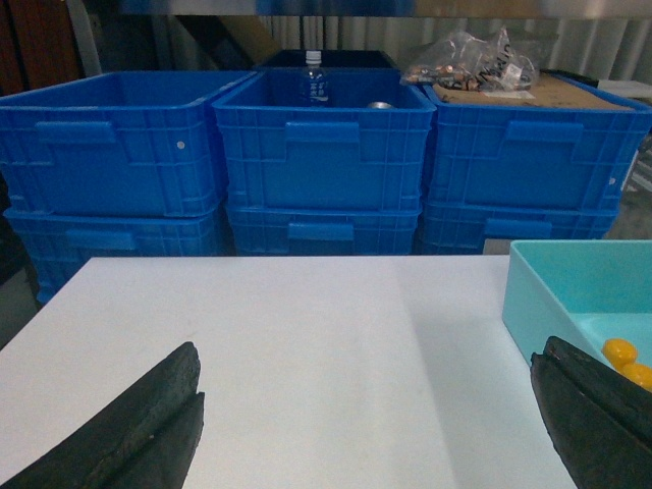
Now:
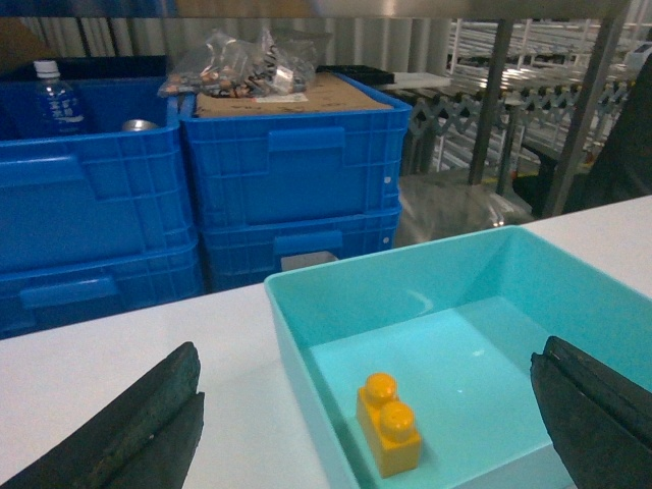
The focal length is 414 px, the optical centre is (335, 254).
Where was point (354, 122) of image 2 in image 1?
[592, 120]
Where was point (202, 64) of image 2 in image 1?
[443, 58]
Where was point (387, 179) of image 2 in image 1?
[612, 181]
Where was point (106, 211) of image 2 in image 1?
[364, 171]
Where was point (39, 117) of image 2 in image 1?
[297, 95]
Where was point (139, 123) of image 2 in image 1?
[380, 105]
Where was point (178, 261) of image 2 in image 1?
[404, 223]
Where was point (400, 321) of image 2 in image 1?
[617, 312]
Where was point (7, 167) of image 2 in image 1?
[312, 126]
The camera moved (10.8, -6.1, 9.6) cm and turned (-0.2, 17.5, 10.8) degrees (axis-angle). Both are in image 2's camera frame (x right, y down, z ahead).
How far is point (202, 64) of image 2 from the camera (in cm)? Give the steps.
In image 1: (443, 58)
Lens distortion: small
Corrected for the turn = (443, 58) rotated by (0.2, -17.5, -10.8) degrees = (277, 55)
Shift in x = 277 - 202 = 75 px
Pixels from centre = 277 - 335 = -58 px
Depth = (focal length · move right - pixels from centre · move ahead) / shift = (414 · 10.8 - (-58) · 9.6) / 75 = (4471.2 - (-556.8)) / 75 = 5028 / 75 = 67.0 cm
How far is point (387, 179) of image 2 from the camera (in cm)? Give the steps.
In image 1: (612, 181)
Lens distortion: small
Corrected for the turn = (612, 181) rotated by (0.2, -17.5, -10.8) degrees = (441, 156)
Shift in x = 441 - 387 = 54 px
Pixels from centre = 441 - 335 = 106 px
Depth = (focal length · move right - pixels from centre · move ahead) / shift = (414 · 10.8 - 106 · 9.6) / 54 = (4471.2 - 1017.6) / 54 = 3453.6 / 54 = 64.0 cm
